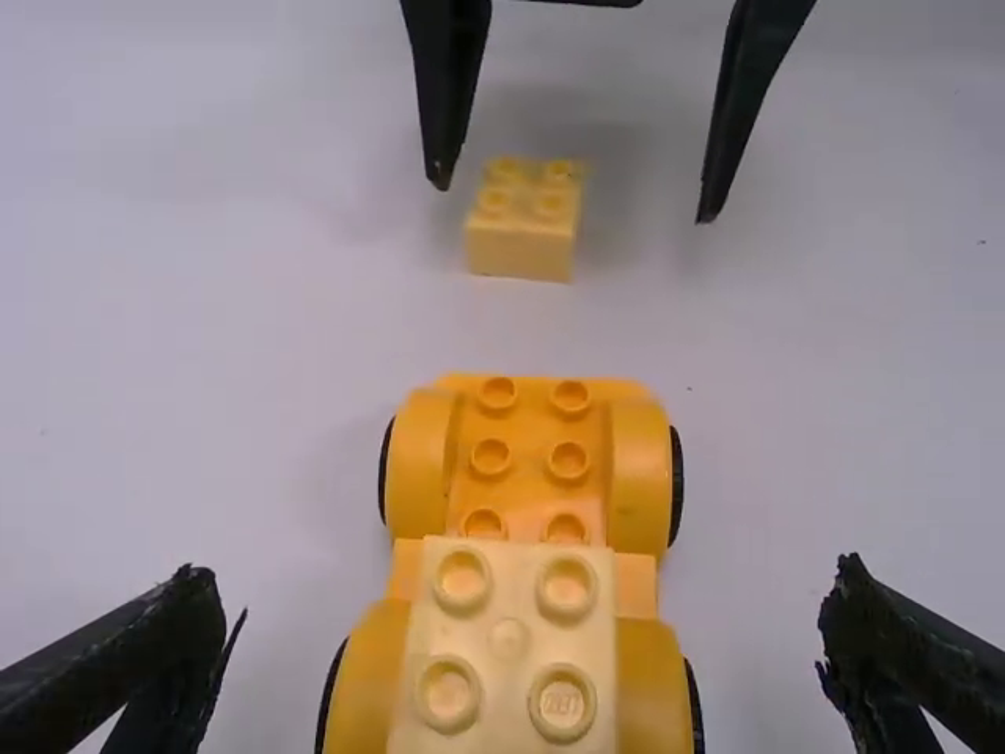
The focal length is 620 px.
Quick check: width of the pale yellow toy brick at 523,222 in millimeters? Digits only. 32
